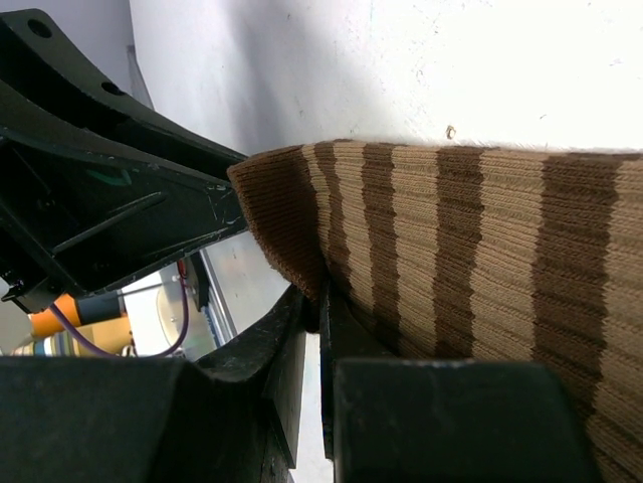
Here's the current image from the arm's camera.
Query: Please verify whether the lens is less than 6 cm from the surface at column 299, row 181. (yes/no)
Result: no
